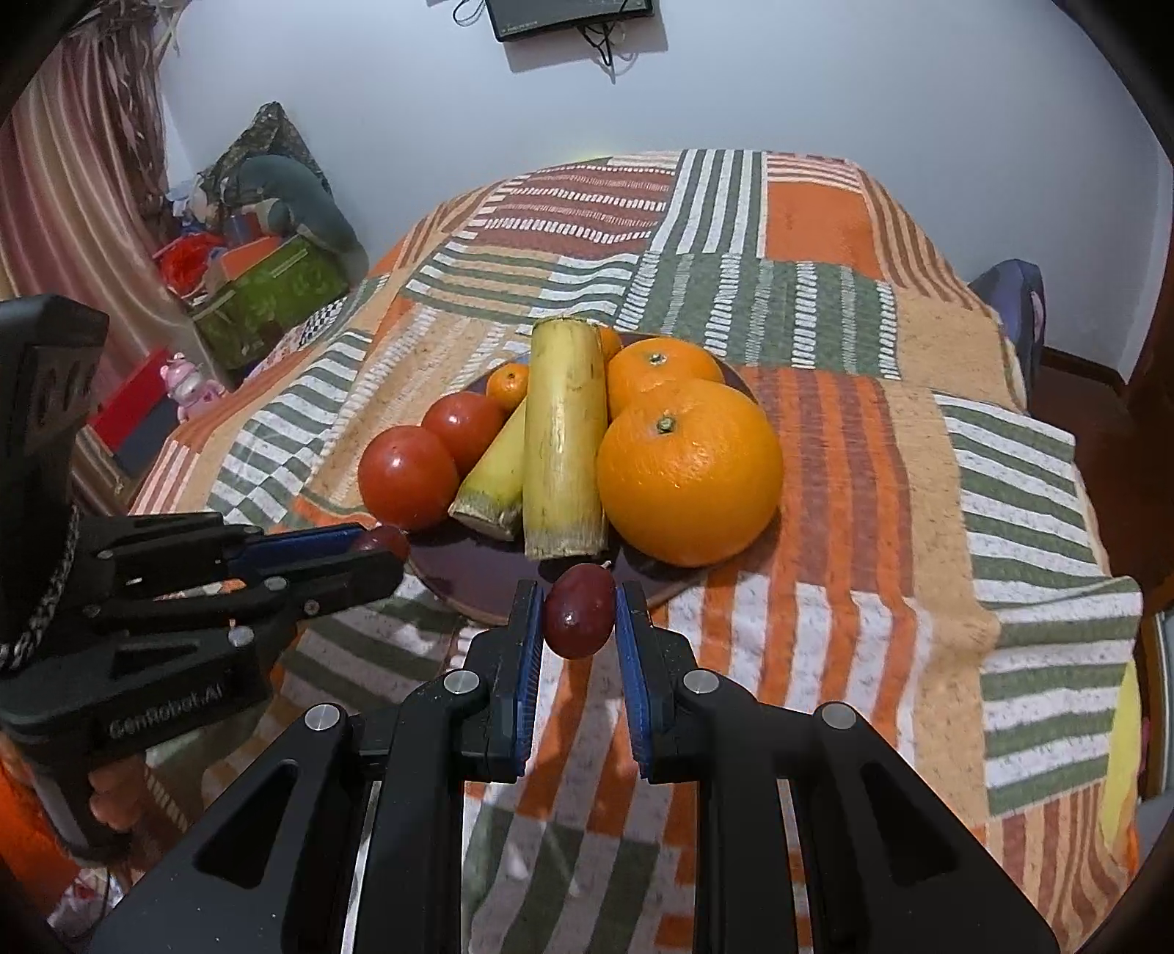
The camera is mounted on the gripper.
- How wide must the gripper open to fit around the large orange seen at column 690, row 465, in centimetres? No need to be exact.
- Around 6 centimetres
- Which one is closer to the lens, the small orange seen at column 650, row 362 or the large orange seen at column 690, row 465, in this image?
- The large orange
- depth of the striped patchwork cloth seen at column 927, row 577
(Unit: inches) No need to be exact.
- Around 6 inches
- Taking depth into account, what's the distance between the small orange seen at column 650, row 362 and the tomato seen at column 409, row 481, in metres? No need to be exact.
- Around 0.12 metres
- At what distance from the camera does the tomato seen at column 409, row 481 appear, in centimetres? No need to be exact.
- Around 19 centimetres
